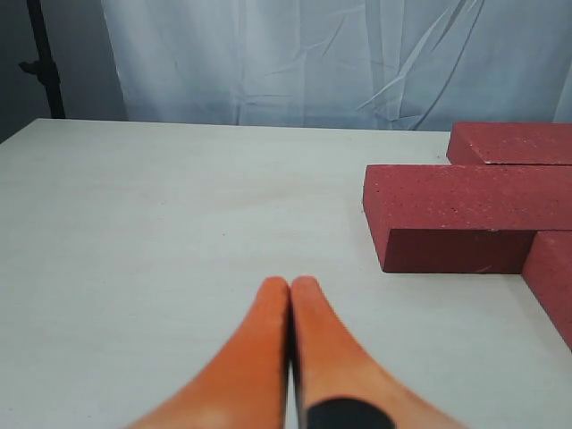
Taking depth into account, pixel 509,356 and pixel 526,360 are 0.5 inches apart.
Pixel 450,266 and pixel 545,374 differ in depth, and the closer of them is pixel 545,374.
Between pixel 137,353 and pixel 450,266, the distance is 10.8 inches.
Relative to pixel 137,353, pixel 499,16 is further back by 12.9 inches.
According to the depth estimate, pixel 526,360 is 12.8 inches from the camera.
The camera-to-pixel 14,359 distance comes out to 12.6 inches.
